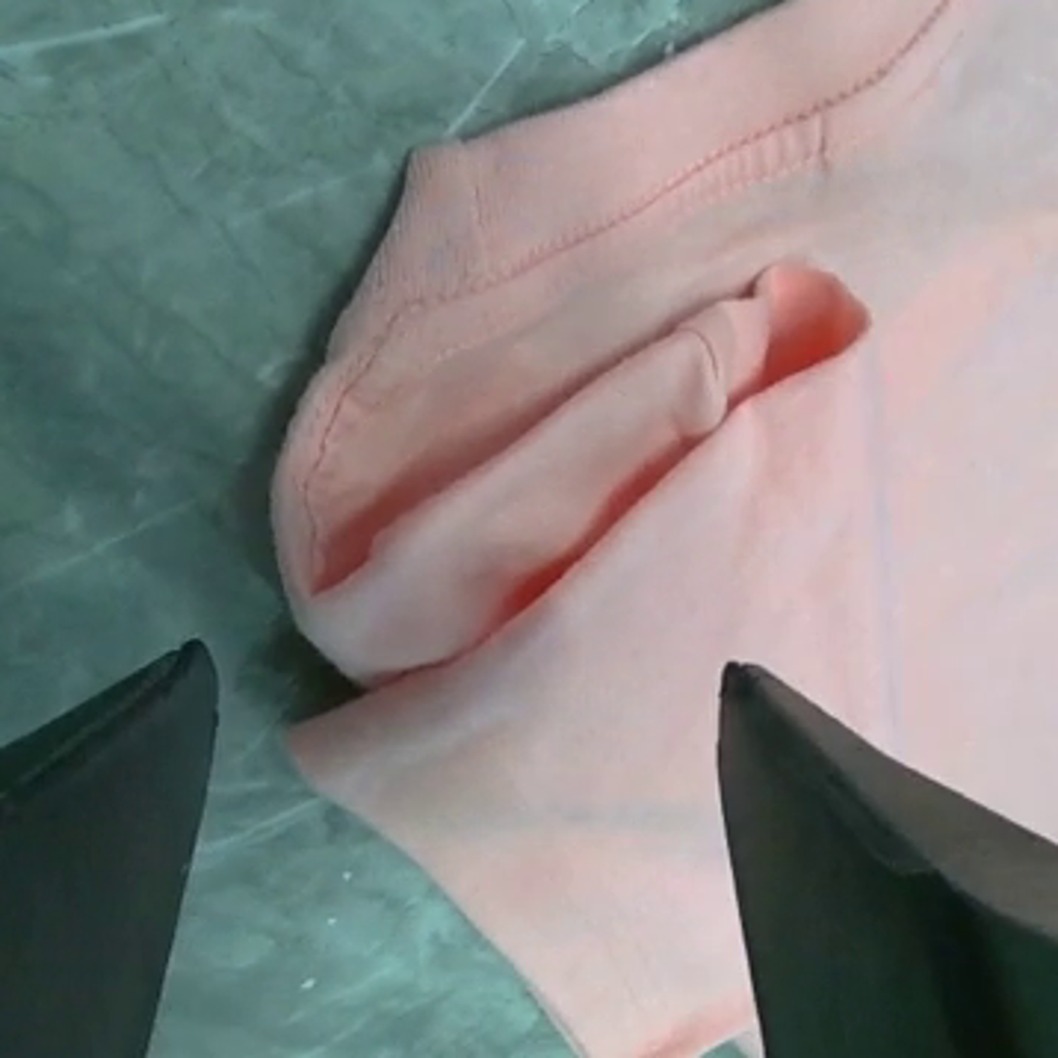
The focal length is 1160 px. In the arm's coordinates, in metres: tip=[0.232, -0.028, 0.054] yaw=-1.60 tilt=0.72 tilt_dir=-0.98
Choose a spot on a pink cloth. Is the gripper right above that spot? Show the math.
Pink cloth: pixel (1056, 506)
Going straight down, the gripper lands at: (358, 590)
Offset right in the image ≈ 0.214 m
Offset up in the image ≈ -0.049 m (as if seen from straight overhead; perspective puts the point's pixel above the landing spot)
Image right, in the arm's axes = (cos(yaw), sin(yaw)) = (cos(-1.60), sin(-1.60)) = (-0.029, -1.000)
Image up, in the arm's axes = (-sin(yaw), cos(yaw)) = (1.000, -0.029)
Move = offset right × image right + offset up × image up = 0.214 × (-0.029, -1.000) + (-0.049) × (1.000, -0.029) = (-0.055, -0.213) m
New position = tip + move = (0.232, -0.028) + (-0.055, -0.213) = (0.177, -0.241) m
Distance to move = √((-0.055)² + (-0.213)²) = 0.220 m
Lined up (within 0.02 m)? 0.220 ≥ 0.02, so no
